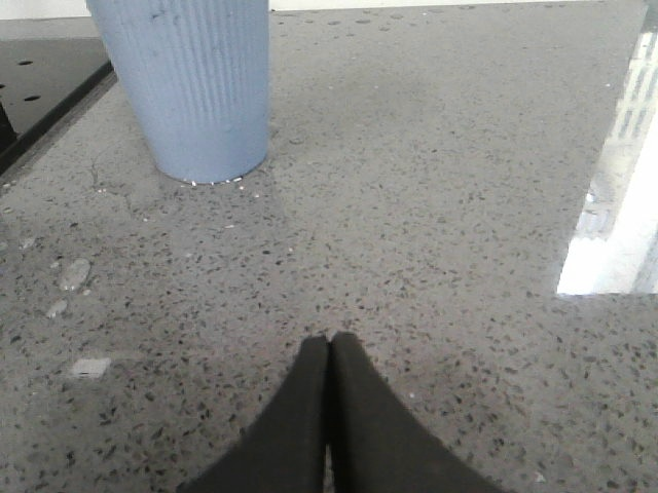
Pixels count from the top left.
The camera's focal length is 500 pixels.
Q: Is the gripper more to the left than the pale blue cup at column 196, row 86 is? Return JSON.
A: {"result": false}
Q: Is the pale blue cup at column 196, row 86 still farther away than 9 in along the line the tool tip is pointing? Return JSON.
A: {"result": false}
